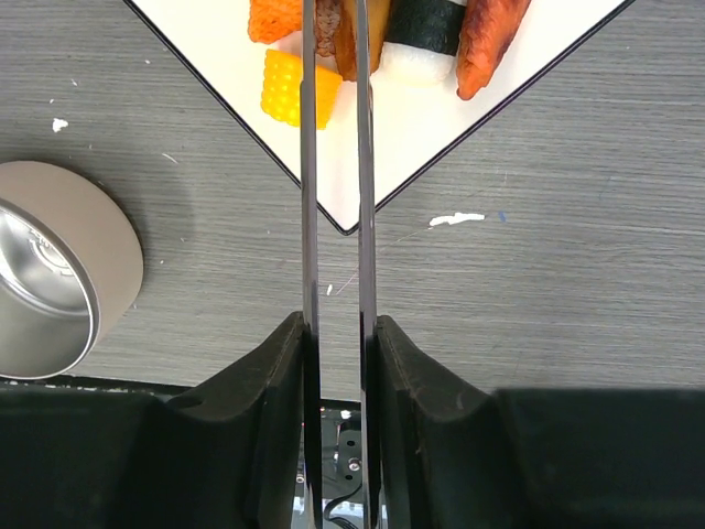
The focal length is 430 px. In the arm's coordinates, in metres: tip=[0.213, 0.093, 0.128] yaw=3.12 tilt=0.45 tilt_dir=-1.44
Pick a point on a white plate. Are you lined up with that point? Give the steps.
White plate: pixel (420, 121)
Where the gripper would land: (355, 231)
Gap right in the picture ≈ 0.031 m
Gap up in the picture ≈ 0.055 m
Picture right, in the arm's axes = (cos(yaw), sin(yaw)) = (cos(3.12), sin(3.12)) = (-1.000, 0.022)
Picture up, in the arm's axes = (-sin(yaw), cos(yaw)) = (-0.022, -1.000)
Move = gap right × picture right + gap up × picture up = 0.031 × (-1.000, 0.022) + 0.055 × (-0.022, -1.000) = (-0.032, -0.054) m
Goal = tip + move = (0.213, 0.093) + (-0.032, -0.054) = (0.181, 0.039) m
Length of the move = √((-0.032)² + (-0.054)²) = 0.063 m
Lined up (within 0.02 m)? 0.063 ≥ 0.02, so no
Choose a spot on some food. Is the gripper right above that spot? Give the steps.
Food: pixel (490, 24)
Where the gripper would land: (355, 231)
Gap right in the picture ≈ 0.054 m
Gap up in the picture ≈ 0.095 m
Picture right, in the arm's axes = (cos(yaw), sin(yaw)) = (cos(3.12), sin(3.12)) = (-1.000, 0.022)
Picture up, in the arm's axes = (-sin(yaw), cos(yaw)) = (-0.022, -1.000)
Move = gap right × picture right + gap up × picture up = 0.054 × (-1.000, 0.022) + 0.095 × (-0.022, -1.000) = (-0.056, -0.094) m
Goal = tip + move = (0.213, 0.093) + (-0.056, -0.094) = (0.157, -0.001) m
Length of the move = √((-0.056)² + (-0.094)²) = 0.109 m
Lined up (within 0.02 m)? 0.109 ≥ 0.02, so no
